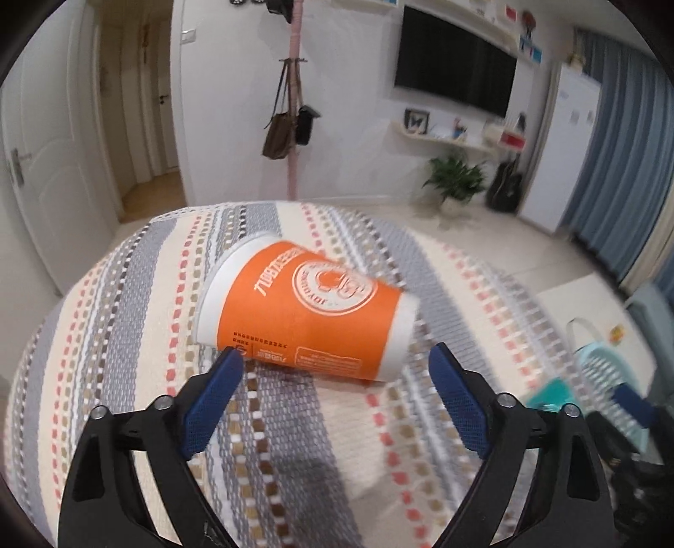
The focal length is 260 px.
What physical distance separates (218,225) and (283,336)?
0.18 metres

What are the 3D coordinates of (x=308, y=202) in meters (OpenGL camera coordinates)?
(-0.200, 0.537, -1.750)

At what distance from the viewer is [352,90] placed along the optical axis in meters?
1.27

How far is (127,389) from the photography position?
4.87 inches

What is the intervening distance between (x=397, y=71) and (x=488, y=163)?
46.47 inches

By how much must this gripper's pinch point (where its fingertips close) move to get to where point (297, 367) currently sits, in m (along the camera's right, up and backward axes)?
(-0.022, -0.014, -0.005)

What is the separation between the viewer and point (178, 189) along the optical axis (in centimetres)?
200.4

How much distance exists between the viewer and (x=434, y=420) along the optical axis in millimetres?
136

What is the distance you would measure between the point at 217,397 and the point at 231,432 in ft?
0.21

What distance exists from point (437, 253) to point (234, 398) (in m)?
0.21

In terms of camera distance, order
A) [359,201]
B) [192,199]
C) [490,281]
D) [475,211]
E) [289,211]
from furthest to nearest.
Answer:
[475,211]
[359,201]
[192,199]
[289,211]
[490,281]

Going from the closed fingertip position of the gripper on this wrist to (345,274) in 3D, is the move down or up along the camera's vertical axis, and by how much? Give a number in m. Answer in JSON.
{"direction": "up", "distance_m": 0.037}

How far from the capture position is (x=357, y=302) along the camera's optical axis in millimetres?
133

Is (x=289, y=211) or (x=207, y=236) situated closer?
(x=207, y=236)

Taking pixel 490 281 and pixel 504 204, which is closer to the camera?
pixel 490 281

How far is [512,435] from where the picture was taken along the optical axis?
5.0cm

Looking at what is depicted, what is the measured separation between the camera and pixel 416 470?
0.11 metres

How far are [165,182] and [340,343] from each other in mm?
2936

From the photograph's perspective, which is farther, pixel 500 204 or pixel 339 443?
pixel 500 204

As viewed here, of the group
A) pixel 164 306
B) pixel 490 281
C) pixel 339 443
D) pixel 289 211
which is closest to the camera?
pixel 339 443

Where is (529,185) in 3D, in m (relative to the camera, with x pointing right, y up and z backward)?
(1.810, 0.879, -1.828)

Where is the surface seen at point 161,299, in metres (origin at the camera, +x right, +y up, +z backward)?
(-0.147, -0.017, -0.181)

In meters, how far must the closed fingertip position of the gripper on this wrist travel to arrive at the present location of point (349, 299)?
0.03

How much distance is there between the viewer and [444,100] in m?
1.40

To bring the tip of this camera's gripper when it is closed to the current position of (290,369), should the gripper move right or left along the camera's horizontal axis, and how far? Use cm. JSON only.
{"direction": "left", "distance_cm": 3.0}

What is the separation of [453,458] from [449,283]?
0.481 ft

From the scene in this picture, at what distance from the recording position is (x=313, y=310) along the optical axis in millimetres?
131
